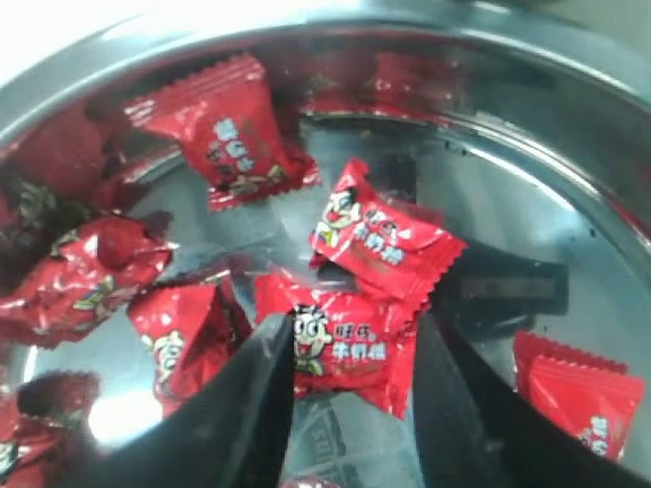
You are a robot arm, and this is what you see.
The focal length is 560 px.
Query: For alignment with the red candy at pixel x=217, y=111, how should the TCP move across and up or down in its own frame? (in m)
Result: left by 0.028 metres and up by 0.051 metres
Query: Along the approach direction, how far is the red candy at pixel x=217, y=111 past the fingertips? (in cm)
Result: 1.0 centimetres
